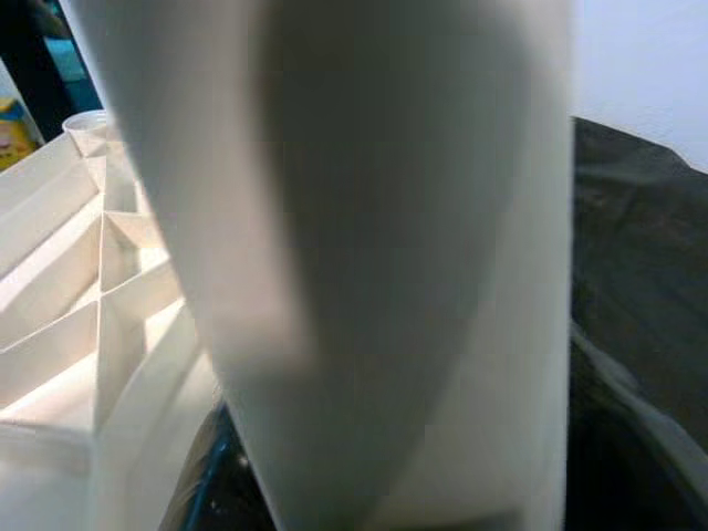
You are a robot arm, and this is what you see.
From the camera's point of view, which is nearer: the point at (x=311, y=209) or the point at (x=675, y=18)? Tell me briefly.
Looks like the point at (x=311, y=209).
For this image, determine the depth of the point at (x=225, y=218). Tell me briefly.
About 1.9 in from the camera.
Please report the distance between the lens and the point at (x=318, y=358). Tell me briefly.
2.2 in.
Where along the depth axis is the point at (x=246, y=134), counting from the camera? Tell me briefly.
The depth is 1.8 in.
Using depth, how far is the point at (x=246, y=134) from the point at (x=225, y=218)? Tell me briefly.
Roughly 0.4 in in a straight line.
